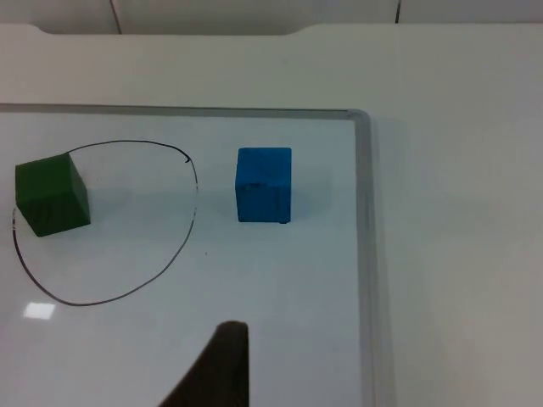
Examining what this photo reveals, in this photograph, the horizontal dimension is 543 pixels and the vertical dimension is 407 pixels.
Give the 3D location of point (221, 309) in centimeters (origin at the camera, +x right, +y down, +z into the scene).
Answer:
(-4.0, 7.6, 42.6)

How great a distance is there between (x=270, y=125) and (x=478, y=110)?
0.234 m

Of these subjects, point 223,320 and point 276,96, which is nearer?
point 223,320

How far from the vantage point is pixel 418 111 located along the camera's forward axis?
589mm

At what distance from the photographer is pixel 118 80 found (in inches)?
25.59

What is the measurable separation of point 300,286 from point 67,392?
0.645 ft

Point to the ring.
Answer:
(193,212)

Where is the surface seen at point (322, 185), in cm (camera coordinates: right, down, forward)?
(5.2, -3.3, 51.5)

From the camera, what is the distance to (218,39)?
0.706 metres

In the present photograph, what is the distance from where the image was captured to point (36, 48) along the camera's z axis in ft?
2.309

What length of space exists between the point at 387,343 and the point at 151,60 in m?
0.477

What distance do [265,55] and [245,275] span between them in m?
0.349

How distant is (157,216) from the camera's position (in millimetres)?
496

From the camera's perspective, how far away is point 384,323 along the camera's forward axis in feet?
1.357

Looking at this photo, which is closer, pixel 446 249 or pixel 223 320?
pixel 223 320

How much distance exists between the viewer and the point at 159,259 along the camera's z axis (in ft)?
1.520

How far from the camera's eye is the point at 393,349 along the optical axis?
399mm

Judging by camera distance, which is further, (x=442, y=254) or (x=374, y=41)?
(x=374, y=41)
